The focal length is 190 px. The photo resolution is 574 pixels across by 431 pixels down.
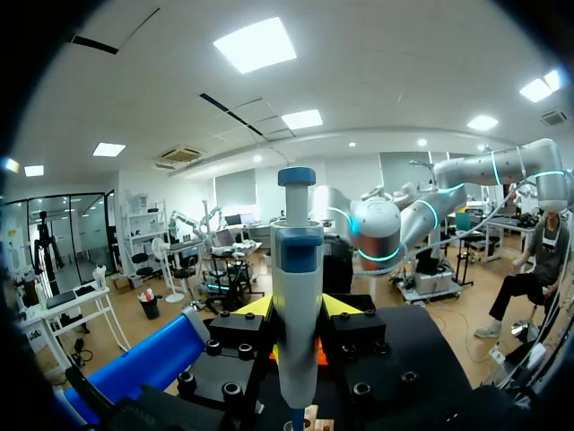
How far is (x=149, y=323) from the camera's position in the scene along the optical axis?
1584 mm

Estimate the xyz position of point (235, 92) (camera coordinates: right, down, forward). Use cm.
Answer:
(-72.3, -157.9, 179.6)

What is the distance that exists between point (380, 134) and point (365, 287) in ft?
9.69

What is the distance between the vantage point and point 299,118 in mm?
2726

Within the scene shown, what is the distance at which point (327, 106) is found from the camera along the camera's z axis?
240.9cm

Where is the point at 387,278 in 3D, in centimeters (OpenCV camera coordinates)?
(139.4, 81.6, 257.2)

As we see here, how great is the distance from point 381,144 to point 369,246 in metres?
4.51

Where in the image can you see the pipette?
(296,260)

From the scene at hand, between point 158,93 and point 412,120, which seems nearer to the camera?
point 158,93

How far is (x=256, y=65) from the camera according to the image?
4.285 ft

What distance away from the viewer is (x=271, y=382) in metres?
0.35

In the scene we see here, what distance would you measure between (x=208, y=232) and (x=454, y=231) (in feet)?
11.64

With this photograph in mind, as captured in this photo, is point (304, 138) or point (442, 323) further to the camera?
point (304, 138)

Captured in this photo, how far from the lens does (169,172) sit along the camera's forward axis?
435.6 centimetres

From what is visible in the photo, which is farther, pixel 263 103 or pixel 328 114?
pixel 328 114

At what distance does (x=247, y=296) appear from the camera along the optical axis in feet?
8.15

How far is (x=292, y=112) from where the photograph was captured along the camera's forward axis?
8.401ft

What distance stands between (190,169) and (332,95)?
12.658 ft
